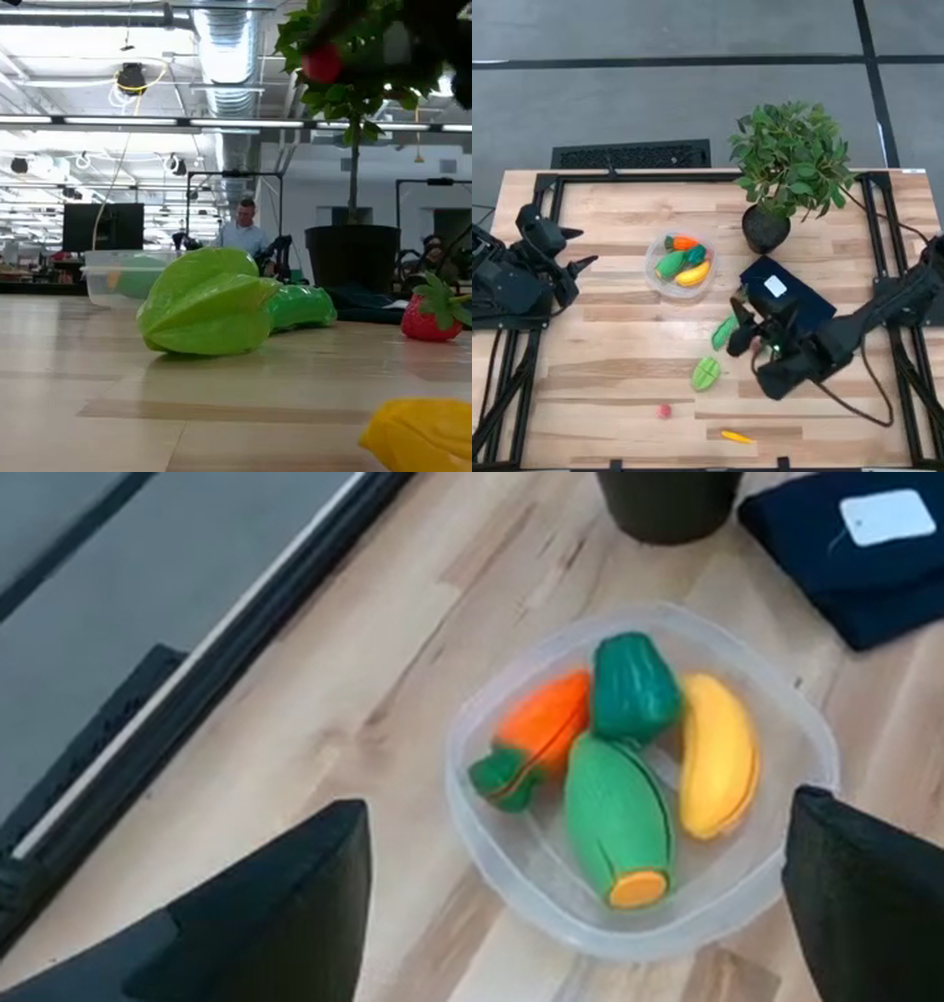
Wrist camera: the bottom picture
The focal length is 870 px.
Compared with the jaws, the cucumber at (614, 822) is off to the right.
The fingertips would draw level with the cucumber at (614, 822) after a forward move of 0.255 m.
To line up with the yellow banana at (716, 757), the gripper must shift right.
In camera coordinates, the yellow banana at (716, 757) has a depth of 0.423 m.
Horizontally, the green pepper at (636, 689) is offset from the gripper to the right.
